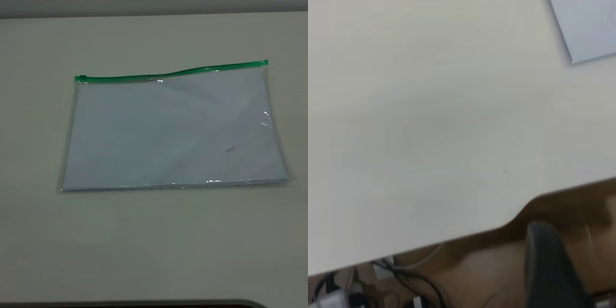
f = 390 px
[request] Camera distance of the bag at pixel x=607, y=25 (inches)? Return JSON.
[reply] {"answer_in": 20.3}
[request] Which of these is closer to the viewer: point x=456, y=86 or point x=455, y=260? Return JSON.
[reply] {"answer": "point x=456, y=86"}
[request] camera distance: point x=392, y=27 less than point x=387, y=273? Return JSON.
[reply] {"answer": true}
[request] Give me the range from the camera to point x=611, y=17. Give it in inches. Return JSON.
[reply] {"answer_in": 20.4}
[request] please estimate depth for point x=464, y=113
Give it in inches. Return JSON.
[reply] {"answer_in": 19.0}
